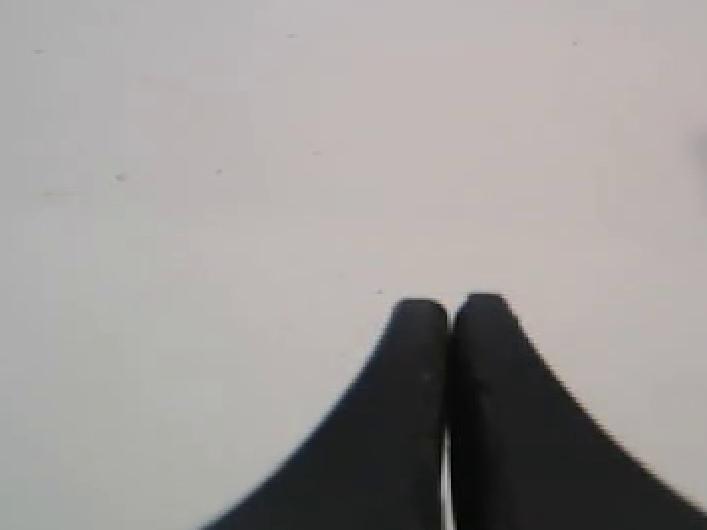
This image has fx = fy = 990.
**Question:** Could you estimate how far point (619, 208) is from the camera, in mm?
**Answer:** 438

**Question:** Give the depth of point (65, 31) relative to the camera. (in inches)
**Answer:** 22.2

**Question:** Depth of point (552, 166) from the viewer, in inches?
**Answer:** 18.2

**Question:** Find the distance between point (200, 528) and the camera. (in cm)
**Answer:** 31.1

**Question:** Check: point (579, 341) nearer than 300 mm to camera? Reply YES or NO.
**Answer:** NO

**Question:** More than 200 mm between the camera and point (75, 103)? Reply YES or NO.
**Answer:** YES

